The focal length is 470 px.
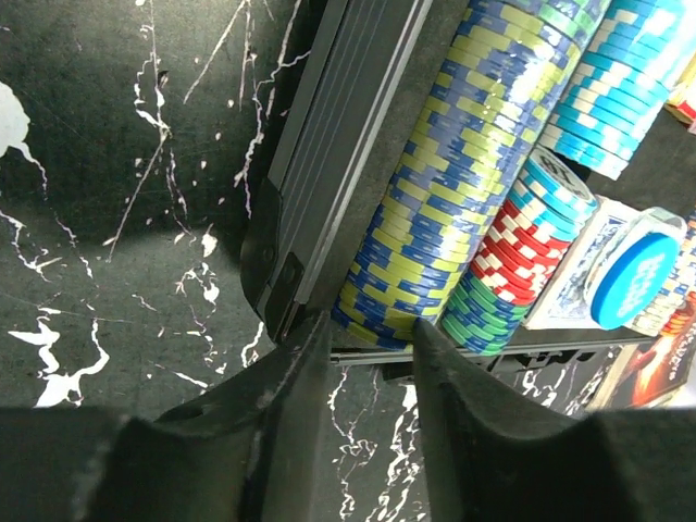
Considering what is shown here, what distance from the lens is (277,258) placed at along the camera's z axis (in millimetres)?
148

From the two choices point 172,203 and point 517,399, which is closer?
point 517,399

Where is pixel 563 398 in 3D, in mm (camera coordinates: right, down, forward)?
(217, 138, 456)

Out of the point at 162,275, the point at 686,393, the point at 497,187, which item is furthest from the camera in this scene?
the point at 686,393

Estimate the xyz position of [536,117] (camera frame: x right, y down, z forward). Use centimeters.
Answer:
(5.1, -3.8, 12.3)

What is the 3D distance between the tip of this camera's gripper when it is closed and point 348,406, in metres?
0.140

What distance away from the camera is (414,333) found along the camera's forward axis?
5.10 inches

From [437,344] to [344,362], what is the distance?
5.8 centimetres

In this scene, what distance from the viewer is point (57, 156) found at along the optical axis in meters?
0.136

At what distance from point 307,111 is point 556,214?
0.295 ft

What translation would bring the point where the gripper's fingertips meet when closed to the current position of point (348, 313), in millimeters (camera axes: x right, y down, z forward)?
(-6, -3, -2)

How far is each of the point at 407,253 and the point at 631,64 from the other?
0.090 metres

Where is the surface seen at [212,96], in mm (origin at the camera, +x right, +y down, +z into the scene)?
(-41, -51, 148)

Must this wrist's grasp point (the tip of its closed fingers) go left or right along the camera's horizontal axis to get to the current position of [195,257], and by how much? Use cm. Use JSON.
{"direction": "left", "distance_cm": 6.2}

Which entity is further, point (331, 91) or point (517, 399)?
point (331, 91)

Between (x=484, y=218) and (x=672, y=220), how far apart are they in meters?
0.125

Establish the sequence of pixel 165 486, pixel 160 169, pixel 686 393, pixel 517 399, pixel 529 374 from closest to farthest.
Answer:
pixel 165 486 → pixel 517 399 → pixel 160 169 → pixel 529 374 → pixel 686 393

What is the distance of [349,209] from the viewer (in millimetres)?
131

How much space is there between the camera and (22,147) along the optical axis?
131 millimetres

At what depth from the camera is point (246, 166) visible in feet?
0.541

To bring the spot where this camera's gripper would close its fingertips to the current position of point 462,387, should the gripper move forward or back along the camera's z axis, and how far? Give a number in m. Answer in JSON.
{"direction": "back", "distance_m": 0.065}

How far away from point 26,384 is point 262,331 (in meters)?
0.086

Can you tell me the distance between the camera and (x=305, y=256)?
0.443 feet

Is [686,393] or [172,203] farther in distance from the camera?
[686,393]

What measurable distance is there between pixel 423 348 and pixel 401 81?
0.067 m

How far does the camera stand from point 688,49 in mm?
138

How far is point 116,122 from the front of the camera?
0.455 ft
